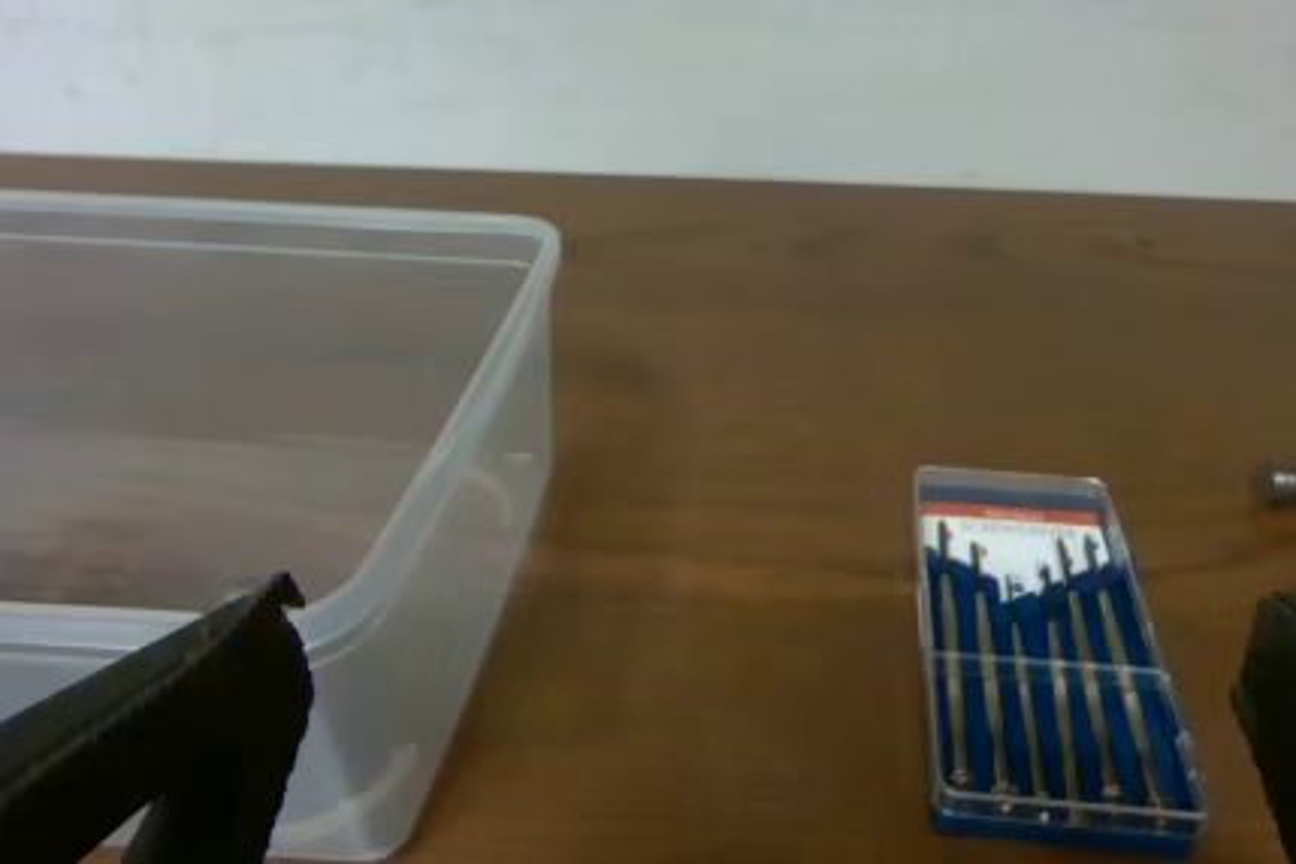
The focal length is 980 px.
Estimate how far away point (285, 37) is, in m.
0.588
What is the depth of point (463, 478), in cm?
23.7
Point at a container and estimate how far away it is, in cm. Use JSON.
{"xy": [164, 397], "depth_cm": 37.1}
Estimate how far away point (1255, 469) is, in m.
0.384
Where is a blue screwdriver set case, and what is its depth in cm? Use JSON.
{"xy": [1058, 732], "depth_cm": 26.9}
